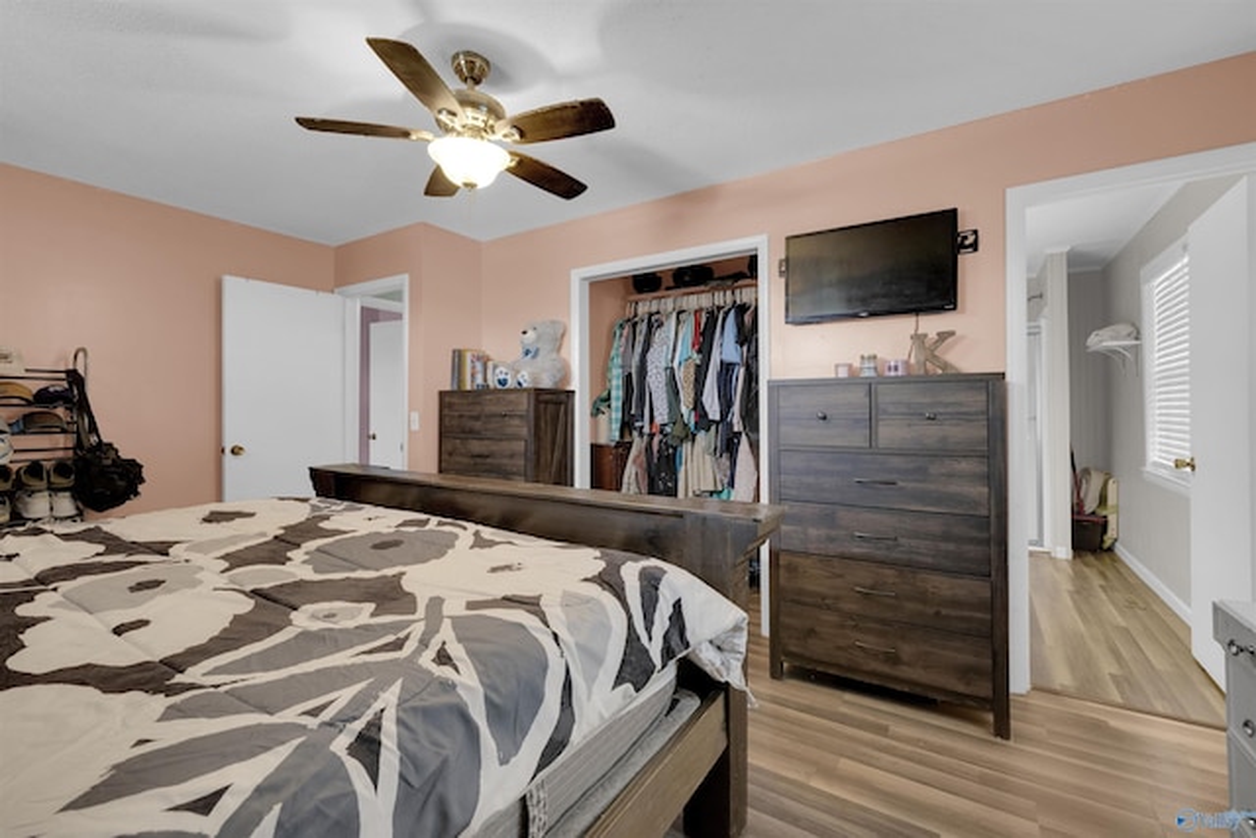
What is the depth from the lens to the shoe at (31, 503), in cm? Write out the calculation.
Edge pixels: (14, 505), (51, 505)
True size across the view ≈ 17.4 cm
Apparent size = 51 − 14 = 37 px
Focal length ≈ 550 px
Depth = focal length × true size ÷ apparent size = 550 × 17.4 ÷ 37 = 258.6 cm
